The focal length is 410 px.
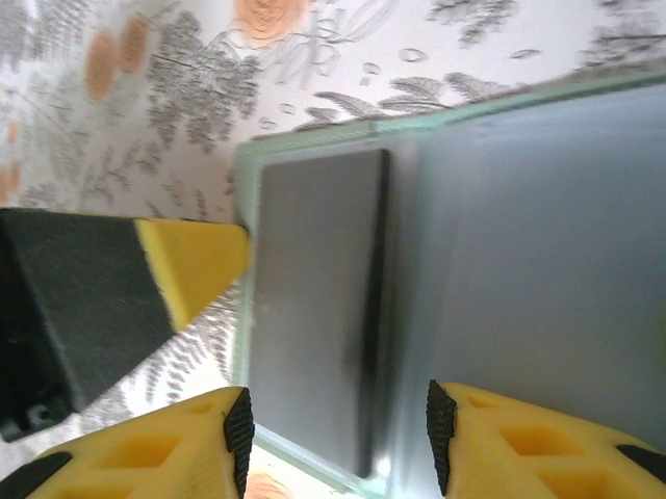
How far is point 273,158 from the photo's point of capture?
143 mm

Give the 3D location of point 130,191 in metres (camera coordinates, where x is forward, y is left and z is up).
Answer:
(0.210, 0.107, 0.030)

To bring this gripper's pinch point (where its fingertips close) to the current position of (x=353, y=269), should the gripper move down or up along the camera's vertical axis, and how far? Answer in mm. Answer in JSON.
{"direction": "up", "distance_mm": 30}

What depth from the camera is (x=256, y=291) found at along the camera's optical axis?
0.148 meters

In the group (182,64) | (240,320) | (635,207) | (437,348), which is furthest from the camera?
(182,64)

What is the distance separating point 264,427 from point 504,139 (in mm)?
122

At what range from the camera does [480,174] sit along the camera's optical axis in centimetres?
9.8

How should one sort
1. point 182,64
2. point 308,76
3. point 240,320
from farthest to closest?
point 182,64 > point 240,320 > point 308,76

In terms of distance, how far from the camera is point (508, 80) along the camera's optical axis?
0.094 metres

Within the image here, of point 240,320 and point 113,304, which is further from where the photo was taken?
point 240,320

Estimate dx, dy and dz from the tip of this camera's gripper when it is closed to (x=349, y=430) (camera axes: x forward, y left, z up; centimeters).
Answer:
(2.8, -0.3, -1.9)

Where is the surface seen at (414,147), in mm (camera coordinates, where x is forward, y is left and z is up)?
(109, -21, 27)

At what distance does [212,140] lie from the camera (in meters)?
0.165

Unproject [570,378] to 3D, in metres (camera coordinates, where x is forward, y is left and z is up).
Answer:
(0.086, -0.050, -0.028)

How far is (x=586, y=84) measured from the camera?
3.31 inches

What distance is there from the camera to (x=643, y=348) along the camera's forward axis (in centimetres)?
7.8

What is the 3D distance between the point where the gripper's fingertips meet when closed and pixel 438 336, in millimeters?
31

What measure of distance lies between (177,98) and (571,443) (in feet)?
0.617

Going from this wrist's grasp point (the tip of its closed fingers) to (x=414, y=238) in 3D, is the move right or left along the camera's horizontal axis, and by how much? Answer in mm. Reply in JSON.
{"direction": "right", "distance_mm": 20}

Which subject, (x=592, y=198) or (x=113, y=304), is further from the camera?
(x=113, y=304)

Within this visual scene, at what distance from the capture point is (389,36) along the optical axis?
0.113 m

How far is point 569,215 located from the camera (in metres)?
0.086

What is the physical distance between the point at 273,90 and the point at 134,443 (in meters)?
0.117

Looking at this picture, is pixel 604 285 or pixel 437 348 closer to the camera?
pixel 604 285

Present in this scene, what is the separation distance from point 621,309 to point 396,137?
0.067m

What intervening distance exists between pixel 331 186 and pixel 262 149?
3.7cm
